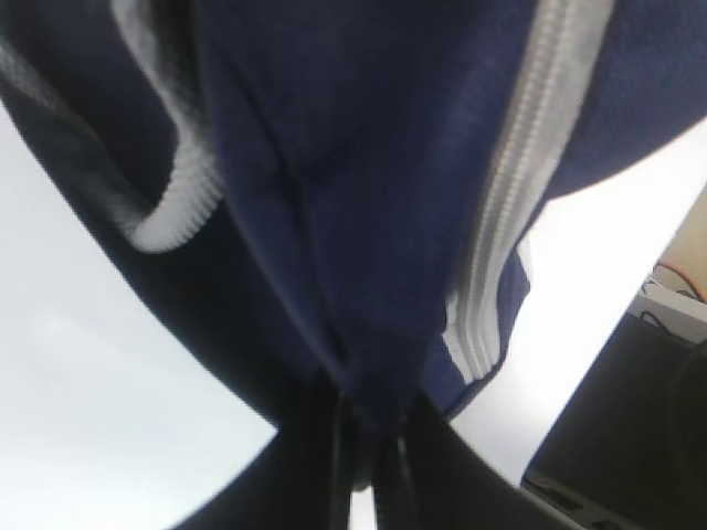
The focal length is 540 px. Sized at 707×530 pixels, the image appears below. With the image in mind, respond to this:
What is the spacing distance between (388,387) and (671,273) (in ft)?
3.937

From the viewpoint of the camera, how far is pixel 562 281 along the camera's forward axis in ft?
0.969

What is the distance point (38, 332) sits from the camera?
265 millimetres

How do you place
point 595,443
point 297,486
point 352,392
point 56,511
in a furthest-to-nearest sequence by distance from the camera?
point 595,443
point 56,511
point 352,392
point 297,486

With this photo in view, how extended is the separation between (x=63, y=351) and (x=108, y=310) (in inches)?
1.13

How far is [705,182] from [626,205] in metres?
0.050

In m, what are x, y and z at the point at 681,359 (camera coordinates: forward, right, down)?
(0.654, 0.391, 0.134)

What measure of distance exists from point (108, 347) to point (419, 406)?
0.723ft

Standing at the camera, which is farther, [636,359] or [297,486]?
[636,359]

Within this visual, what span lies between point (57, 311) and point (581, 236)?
0.891 feet

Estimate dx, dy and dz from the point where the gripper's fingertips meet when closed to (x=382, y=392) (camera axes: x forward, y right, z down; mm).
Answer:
(-24, 3, -6)

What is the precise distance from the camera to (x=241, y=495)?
0.067 m

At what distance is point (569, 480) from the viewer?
0.629 meters

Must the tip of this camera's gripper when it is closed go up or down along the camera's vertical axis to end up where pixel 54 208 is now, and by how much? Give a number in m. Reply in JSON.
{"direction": "up", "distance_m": 0.051}

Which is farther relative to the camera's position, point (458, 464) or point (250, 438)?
point (250, 438)

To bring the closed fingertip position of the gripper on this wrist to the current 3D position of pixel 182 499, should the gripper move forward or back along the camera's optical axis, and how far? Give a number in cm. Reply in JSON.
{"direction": "forward", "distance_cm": 14.9}

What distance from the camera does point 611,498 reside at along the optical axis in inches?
24.65

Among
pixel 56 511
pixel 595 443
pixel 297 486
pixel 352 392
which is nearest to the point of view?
pixel 297 486

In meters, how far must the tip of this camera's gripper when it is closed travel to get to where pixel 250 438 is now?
0.175

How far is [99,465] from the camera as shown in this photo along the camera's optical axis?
266mm

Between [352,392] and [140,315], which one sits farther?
[140,315]

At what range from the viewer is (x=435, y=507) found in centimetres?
6.4

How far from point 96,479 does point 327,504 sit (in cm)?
24.8

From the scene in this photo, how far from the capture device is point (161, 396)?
269 mm

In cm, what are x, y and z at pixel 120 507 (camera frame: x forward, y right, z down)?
(26.7, -11.3, 12.7)

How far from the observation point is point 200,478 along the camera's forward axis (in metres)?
0.271

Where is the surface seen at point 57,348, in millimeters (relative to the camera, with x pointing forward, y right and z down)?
(266, -143, 49)
